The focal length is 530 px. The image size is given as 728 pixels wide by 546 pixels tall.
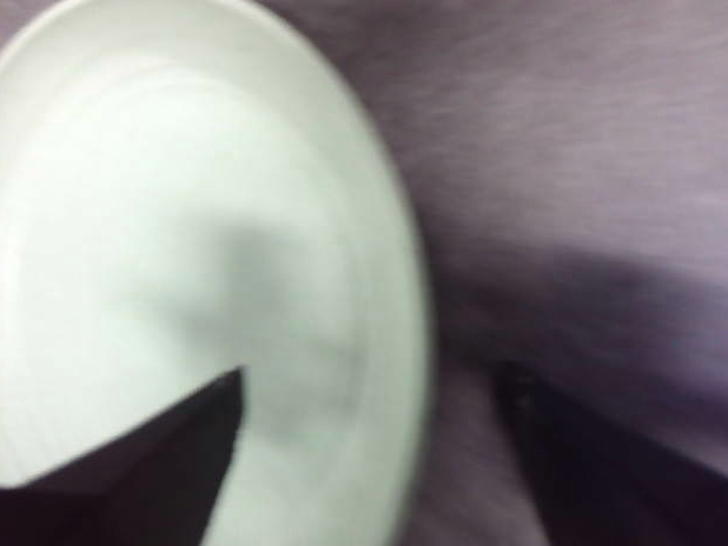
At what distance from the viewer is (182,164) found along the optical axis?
173 mm

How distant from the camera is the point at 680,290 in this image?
11.2 cm

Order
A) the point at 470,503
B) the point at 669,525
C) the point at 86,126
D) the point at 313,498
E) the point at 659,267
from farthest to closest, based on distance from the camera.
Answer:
the point at 86,126 > the point at 313,498 > the point at 470,503 > the point at 659,267 > the point at 669,525

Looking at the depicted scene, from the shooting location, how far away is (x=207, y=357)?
0.575ft

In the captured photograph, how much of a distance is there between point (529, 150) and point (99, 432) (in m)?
0.182

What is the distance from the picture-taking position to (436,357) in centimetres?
13.9

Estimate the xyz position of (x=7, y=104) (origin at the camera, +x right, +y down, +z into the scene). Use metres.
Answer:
(-0.123, -0.058, 0.187)

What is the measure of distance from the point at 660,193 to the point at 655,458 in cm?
5.6

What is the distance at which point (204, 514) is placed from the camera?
0.357 ft

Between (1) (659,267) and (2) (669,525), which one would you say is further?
(1) (659,267)

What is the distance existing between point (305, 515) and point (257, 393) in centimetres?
3.9

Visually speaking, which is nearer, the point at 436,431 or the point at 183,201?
the point at 436,431

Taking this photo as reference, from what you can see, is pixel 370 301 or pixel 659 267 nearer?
pixel 659 267

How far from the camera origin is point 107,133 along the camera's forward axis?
0.187m

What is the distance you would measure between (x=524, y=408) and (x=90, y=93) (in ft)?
0.554

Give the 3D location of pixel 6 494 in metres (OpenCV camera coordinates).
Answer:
(-0.039, 0.024, 0.059)

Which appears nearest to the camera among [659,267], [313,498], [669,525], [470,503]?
[669,525]

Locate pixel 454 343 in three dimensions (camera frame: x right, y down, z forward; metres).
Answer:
(0.023, 0.018, 0.137)

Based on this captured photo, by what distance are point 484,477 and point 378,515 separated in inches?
1.18

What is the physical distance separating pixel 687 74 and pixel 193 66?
0.130 metres

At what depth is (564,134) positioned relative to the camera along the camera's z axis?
0.395ft

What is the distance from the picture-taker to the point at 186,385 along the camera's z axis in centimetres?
17.9

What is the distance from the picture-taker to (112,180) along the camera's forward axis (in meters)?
0.189
